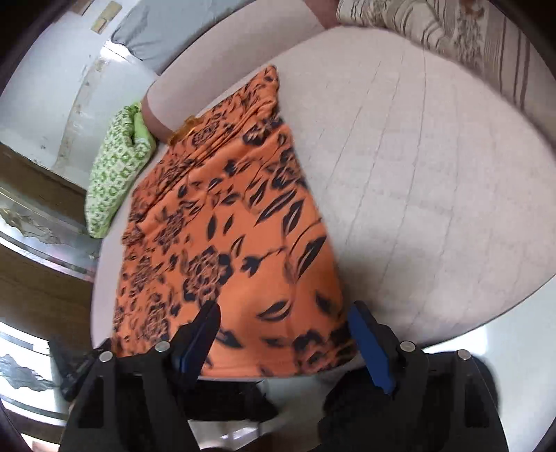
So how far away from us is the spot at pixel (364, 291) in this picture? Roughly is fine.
14 cm, roughly.
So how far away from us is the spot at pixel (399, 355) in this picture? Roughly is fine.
6 cm, roughly.
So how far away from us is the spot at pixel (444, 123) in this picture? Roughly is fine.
13 cm, roughly.
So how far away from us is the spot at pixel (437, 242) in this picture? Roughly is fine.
12 cm, roughly.
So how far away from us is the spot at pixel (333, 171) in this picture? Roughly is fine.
19 cm, roughly.
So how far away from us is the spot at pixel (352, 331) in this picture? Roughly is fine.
10 cm, roughly.
